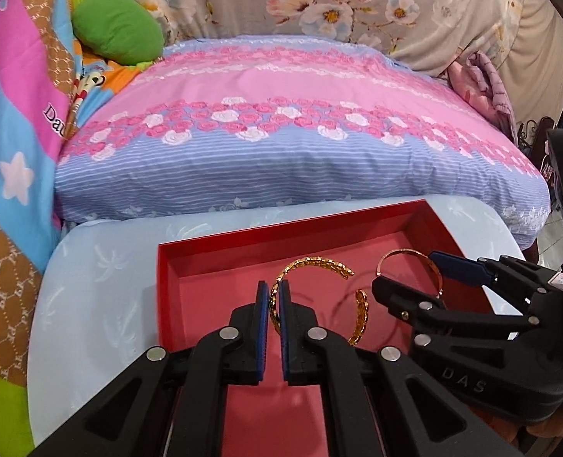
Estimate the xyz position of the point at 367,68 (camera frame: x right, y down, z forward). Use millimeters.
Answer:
(277, -500, 587)

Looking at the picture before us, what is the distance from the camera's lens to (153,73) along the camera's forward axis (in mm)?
426

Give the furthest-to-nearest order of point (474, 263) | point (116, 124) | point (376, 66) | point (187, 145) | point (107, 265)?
point (376, 66), point (116, 124), point (187, 145), point (107, 265), point (474, 263)

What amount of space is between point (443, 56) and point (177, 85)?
3.570 feet

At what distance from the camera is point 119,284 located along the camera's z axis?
17.4 cm

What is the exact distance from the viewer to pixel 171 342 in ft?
0.410

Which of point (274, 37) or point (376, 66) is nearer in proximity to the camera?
point (376, 66)

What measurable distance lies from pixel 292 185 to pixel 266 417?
235 millimetres

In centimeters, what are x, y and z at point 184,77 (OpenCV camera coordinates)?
(-20.1, -31.9, 39.6)

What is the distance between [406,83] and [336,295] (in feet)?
2.468

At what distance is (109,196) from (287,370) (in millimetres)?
282

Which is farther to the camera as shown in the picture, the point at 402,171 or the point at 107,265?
the point at 402,171

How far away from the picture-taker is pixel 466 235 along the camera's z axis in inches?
9.50

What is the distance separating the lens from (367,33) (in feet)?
2.301

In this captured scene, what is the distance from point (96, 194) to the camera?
226mm

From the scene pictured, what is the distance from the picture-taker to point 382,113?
35.1 centimetres

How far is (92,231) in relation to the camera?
0.206 meters

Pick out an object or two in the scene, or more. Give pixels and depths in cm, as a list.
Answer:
- open gold cuff [314,261]: 14.7 cm
